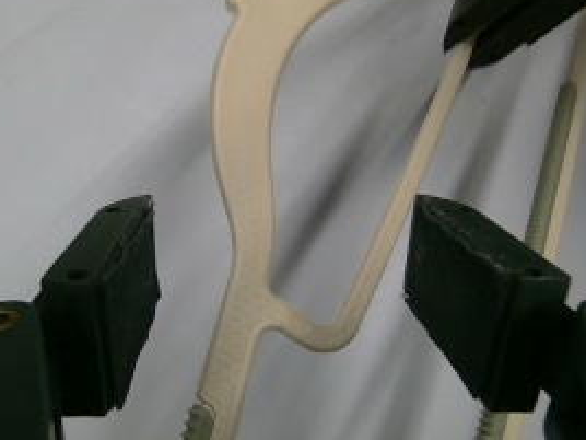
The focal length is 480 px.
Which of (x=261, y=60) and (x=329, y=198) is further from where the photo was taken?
(x=329, y=198)

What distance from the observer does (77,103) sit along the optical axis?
8.11 inches

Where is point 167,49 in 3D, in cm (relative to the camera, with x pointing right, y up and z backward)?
(-6.2, 8.4, -23.1)

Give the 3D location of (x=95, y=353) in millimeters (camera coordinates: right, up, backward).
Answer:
(-32, -21, -72)

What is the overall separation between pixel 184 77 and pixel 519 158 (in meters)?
0.168

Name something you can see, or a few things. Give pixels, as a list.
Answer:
- hanger [250,189]

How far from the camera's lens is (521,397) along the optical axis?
8.3 cm

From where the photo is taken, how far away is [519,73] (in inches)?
10.76

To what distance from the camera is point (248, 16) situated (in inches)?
5.41

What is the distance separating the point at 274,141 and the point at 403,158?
0.201 ft

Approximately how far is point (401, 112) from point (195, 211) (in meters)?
0.116

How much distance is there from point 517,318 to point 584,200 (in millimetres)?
192

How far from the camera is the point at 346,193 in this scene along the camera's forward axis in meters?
0.212

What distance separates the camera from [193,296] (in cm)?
17.6

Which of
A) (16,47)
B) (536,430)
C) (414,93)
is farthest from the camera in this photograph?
(414,93)

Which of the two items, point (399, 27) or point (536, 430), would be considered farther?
point (399, 27)

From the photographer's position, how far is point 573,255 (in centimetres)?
22.1

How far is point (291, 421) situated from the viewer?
0.163 m
